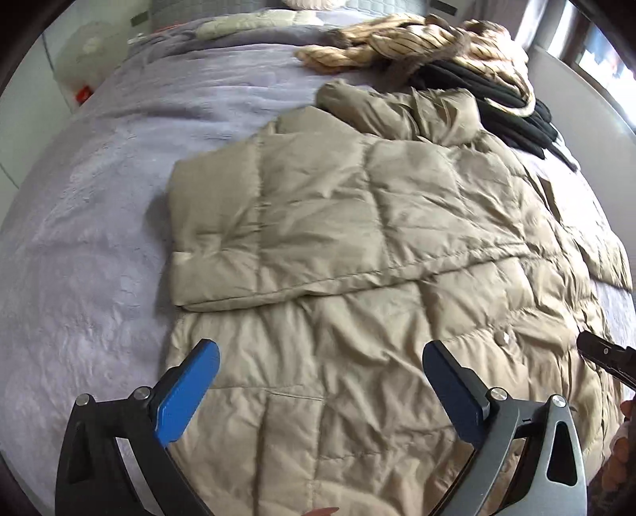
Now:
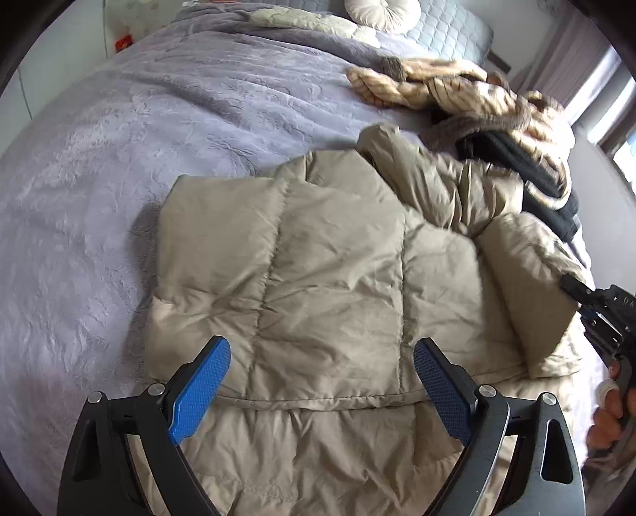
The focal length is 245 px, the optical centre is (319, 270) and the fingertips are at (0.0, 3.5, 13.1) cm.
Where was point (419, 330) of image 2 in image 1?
[394, 212]
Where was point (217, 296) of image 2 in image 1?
[224, 234]
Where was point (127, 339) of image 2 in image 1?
[156, 298]
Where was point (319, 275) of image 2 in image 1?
[298, 192]
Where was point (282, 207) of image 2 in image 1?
[259, 155]
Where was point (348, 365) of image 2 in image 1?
[336, 245]
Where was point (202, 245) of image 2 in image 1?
[205, 198]
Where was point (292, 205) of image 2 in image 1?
[267, 151]
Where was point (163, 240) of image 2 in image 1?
[174, 207]
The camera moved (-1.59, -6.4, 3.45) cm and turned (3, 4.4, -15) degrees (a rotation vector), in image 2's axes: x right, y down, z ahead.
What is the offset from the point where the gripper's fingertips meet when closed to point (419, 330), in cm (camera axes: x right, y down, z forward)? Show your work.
Match in image 1: (394, 212)
Lens distortion: too large to triangulate
Depth by eye ~ 16.4 cm
Right of the camera ~ 7.3 cm
Down from the camera ~ 4.4 cm
From the fingertips = (right, down, depth) - fingertips = (7.3, 4.4, 16.4) - (0.0, 3.5, 13.1) = (7.3, 0.9, 3.3) cm
Between the fingers? no
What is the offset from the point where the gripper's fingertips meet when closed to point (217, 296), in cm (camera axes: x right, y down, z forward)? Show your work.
Match in image 1: (224, 234)
Lens distortion: too large to triangulate
Depth by eye ~ 15.7 cm
Right of the camera ~ -7.0 cm
Down from the camera ~ 1.8 cm
From the fingertips = (right, down, depth) - fingertips = (-7.0, 1.8, 15.7) - (0.0, 3.5, 13.1) = (-7.0, -1.7, 2.6) cm
Between the fingers? no
